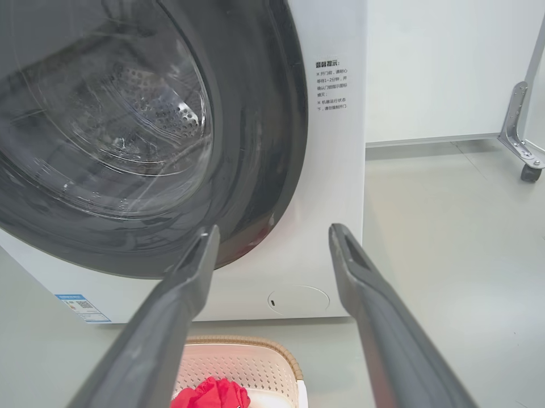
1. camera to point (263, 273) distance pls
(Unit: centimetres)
47.3 cm.
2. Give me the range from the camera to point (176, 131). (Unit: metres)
0.375 m.
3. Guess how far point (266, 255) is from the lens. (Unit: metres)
0.447 m.
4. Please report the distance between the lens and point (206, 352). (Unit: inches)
17.1 in.
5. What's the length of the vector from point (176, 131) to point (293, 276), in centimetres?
29.1 cm.
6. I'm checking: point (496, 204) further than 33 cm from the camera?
Yes.
